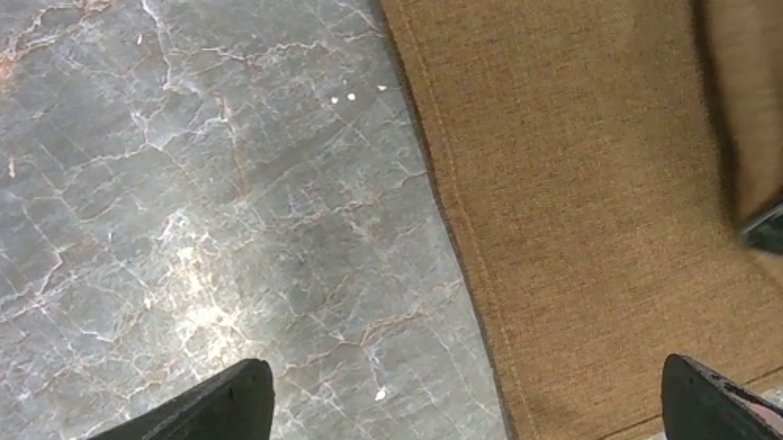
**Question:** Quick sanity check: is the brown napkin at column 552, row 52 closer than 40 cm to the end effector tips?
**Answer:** Yep

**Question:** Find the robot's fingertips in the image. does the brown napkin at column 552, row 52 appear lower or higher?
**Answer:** Higher

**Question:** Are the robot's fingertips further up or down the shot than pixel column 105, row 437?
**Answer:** Up

